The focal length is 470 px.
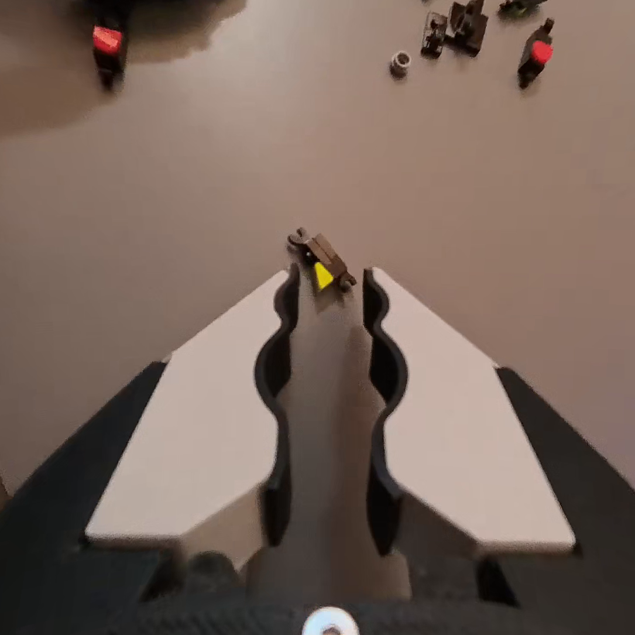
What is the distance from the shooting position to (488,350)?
0.579 ft

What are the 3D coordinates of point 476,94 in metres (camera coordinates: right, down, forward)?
(0.065, -0.090, 0.188)

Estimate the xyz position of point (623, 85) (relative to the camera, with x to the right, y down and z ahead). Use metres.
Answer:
(0.136, -0.102, 0.202)

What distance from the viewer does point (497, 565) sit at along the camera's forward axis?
0.061 meters

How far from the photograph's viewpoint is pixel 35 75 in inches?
6.20

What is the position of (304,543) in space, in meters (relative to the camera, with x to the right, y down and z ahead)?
(-0.004, 0.075, 0.156)

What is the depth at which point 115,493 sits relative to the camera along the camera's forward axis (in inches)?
2.77

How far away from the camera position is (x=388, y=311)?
0.111 metres

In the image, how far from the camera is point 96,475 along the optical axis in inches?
2.88

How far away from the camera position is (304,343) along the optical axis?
16.4cm

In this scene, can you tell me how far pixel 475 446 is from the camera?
0.076 metres

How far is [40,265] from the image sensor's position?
0.152 metres
